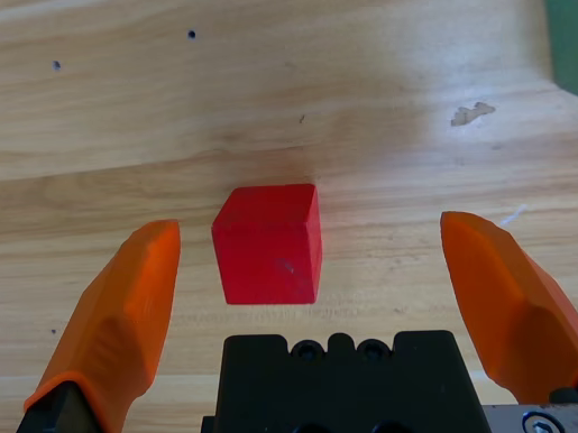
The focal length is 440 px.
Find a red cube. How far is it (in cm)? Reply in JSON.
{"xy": [266, 227], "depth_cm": 17.0}
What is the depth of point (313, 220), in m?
0.188
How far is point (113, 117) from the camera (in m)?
0.209
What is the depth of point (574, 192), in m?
0.192
